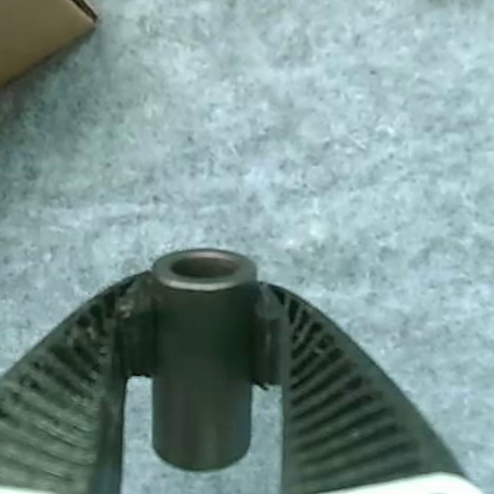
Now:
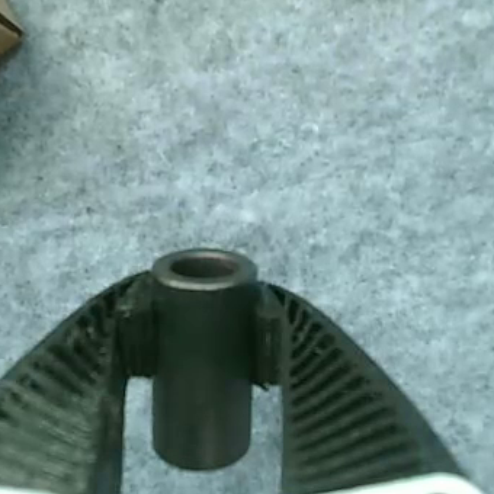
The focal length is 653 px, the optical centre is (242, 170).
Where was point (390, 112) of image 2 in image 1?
[468, 120]
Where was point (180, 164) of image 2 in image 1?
[251, 159]
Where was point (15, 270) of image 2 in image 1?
[79, 255]
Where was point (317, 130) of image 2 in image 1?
[392, 132]
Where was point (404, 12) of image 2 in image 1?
[487, 20]
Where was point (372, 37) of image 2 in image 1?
[453, 43]
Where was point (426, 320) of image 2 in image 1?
out of view
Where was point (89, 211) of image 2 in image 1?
[156, 200]
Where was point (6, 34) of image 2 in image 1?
[84, 19]
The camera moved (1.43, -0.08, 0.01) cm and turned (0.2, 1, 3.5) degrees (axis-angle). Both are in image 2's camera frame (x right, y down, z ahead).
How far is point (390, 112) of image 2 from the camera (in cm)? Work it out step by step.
Same point in image 1: (468, 120)
Lens distortion: small
Corrected for the turn = (468, 120) rotated by (-0.2, -1, -3.5) degrees = (452, 109)
Disparity in x = 452 - 390 = 62 px
Pixels from centre = 452 - 242 = 210 px
Depth = (focal length * move right - pixels from centre * move ahead) / disparity = (653 * 1.43 - 210 * 0.01) / 62 = (933.79 - 2.1) / 62 = 931.69 / 62 = 15.0 cm
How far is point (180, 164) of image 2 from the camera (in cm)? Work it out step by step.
Same point in image 1: (251, 159)
Lens distortion: small
Corrected for the turn = (251, 159) rotated by (-0.2, -1, -3.5) degrees = (239, 161)
Disparity in x = 239 - 180 = 59 px
Pixels from centre = 239 - 242 = -3 px
Depth = (focal length * move right - pixels from centre * move ahead) / disparity = (653 * 1.43 - (-3) * 0.01) / 59 = (933.79 - (-0.03)) / 59 = 933.82 / 59 = 15.8 cm
